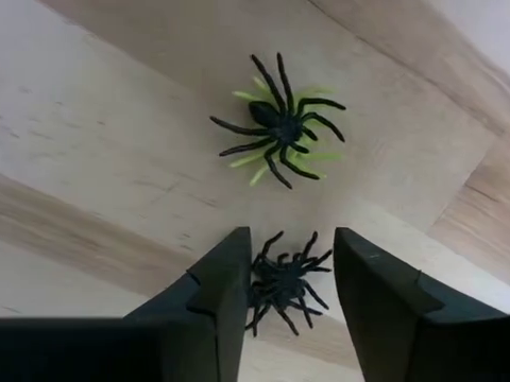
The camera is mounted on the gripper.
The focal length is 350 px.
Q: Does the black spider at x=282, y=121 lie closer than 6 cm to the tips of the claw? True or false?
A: true
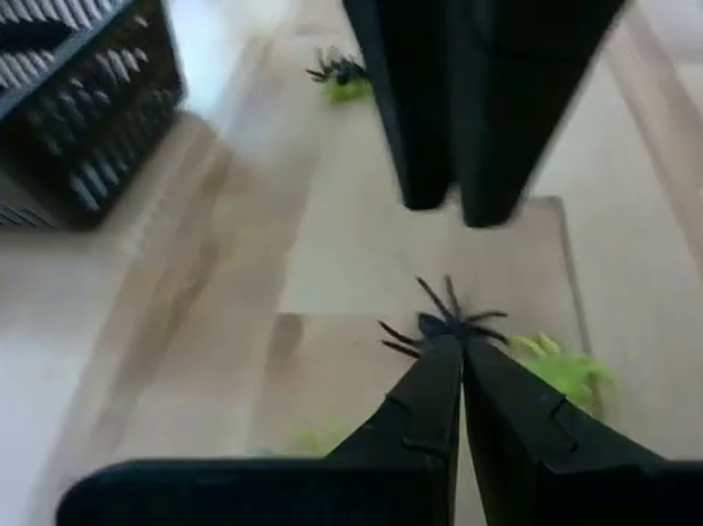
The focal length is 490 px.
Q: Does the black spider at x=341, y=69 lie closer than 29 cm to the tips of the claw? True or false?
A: true
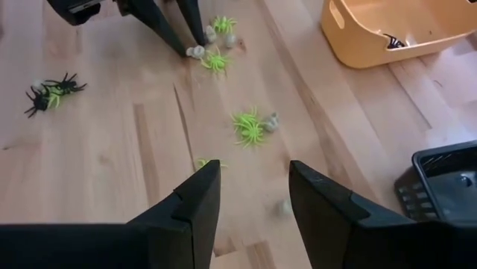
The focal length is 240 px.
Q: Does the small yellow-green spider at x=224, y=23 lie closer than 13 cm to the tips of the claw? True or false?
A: false
